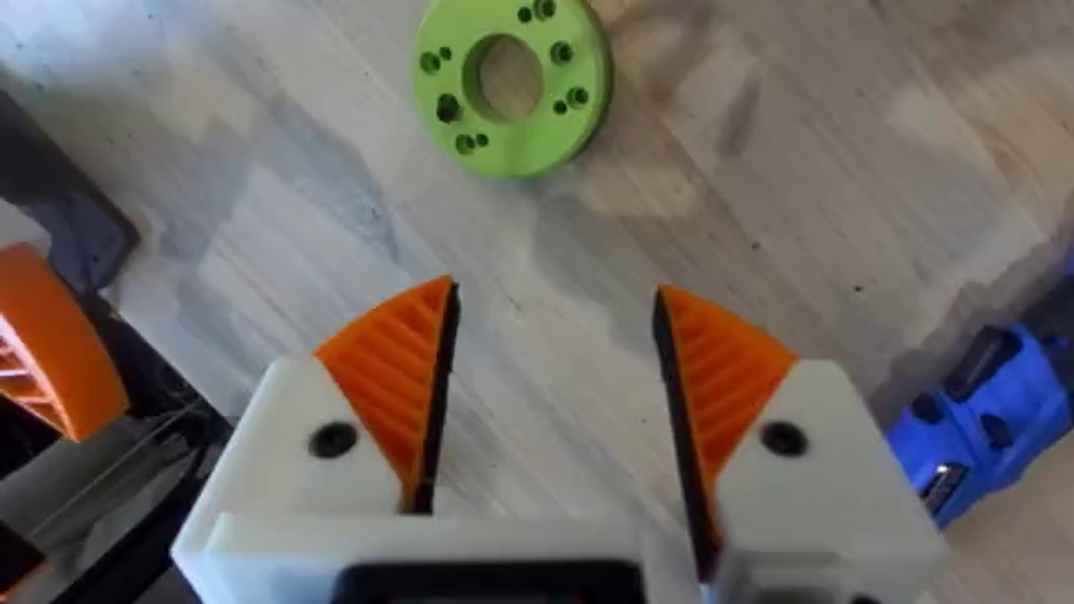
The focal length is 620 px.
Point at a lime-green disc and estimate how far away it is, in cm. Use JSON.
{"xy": [500, 148], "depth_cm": 28.0}
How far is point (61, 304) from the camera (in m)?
0.180
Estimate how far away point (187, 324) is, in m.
0.405
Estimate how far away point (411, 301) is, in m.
0.189
